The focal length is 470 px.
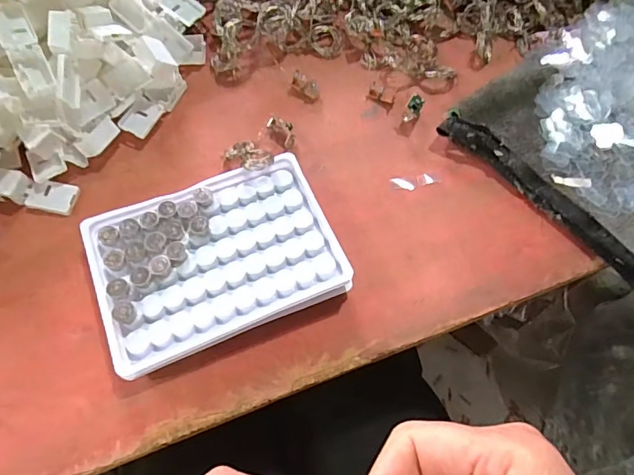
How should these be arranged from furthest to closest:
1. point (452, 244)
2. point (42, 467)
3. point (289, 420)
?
1. point (289, 420)
2. point (452, 244)
3. point (42, 467)

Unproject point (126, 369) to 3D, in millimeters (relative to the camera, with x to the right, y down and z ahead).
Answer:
(-95, 67, 239)

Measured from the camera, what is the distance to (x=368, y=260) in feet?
0.918

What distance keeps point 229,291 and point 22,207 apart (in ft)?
0.479

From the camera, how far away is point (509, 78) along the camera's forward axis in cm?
32.0

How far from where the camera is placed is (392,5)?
1.165 feet

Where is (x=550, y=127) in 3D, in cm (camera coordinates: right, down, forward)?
(15.6, -7.4, 31.3)

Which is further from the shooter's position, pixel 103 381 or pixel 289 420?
pixel 289 420

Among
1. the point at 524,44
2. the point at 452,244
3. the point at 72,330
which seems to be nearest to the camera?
the point at 72,330

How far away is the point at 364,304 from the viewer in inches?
10.57

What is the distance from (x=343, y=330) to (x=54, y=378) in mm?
156

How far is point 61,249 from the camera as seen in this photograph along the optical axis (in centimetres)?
27.9

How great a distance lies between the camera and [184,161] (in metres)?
0.313

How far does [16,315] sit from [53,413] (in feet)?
0.197

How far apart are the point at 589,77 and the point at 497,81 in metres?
0.064

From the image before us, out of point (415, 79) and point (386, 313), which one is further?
point (415, 79)

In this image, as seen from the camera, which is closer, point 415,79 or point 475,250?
point 475,250

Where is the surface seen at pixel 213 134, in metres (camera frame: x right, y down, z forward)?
(-0.070, -0.071, 0.324)

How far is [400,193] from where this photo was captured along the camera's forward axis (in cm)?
30.0

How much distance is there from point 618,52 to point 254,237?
287 mm

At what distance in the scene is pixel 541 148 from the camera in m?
0.305

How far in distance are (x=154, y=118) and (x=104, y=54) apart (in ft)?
0.155

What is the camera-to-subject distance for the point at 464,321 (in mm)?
265
